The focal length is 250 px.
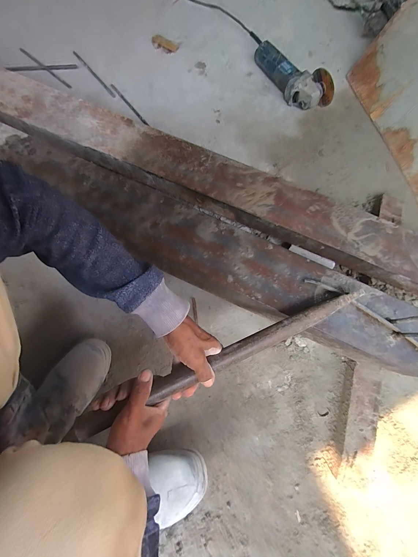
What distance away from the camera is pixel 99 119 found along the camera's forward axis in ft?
1.941

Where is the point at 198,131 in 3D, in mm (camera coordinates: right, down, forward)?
(-31, -427, 715)

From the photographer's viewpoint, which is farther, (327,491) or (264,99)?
(264,99)

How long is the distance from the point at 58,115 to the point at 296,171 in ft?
2.025

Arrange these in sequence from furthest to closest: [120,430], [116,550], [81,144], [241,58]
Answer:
1. [241,58]
2. [81,144]
3. [120,430]
4. [116,550]

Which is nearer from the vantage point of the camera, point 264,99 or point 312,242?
point 312,242

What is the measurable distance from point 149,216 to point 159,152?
202 mm

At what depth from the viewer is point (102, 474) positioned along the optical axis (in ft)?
0.517

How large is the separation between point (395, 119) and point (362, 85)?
0.148 metres

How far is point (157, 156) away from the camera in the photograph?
0.574 metres

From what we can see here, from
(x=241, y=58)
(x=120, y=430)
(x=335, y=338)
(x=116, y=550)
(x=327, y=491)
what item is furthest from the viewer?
(x=241, y=58)

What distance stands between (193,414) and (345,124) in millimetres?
895

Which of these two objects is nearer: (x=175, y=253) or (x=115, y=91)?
(x=175, y=253)

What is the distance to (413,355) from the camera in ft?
1.417

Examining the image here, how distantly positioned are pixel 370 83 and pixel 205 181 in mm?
611

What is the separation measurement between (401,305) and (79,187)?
647mm

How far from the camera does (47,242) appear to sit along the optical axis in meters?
0.269

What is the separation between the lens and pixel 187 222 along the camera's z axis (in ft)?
1.568

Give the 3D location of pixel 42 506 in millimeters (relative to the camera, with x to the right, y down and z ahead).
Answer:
(-86, 117, 127)

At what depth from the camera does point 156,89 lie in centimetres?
73.6

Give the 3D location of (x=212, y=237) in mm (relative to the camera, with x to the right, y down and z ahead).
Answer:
(6, -78, 472)

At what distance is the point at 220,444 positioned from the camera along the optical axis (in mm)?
508

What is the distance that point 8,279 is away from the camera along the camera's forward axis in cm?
55.5
